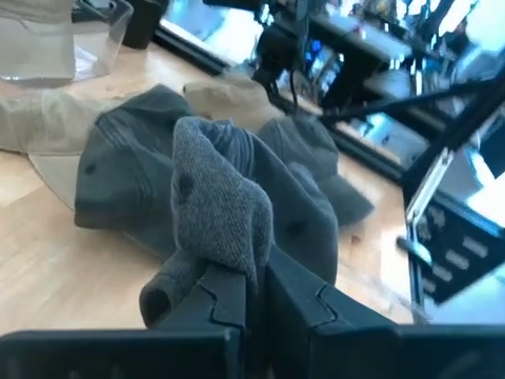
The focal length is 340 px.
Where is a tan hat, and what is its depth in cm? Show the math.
Location: (224, 98)
Edge pixels: (189, 84), (282, 113)
Apparent span = sqrt((282 - 189)^2 + (113 - 84)^2) = 97 px
Actual span ≈ 17.2 cm
Distance = focal length * actual span / apparent span = 340 * 17.2 / 97 = 60.3 cm
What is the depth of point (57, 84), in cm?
47.9
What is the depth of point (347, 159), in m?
0.686
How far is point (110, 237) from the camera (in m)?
0.326
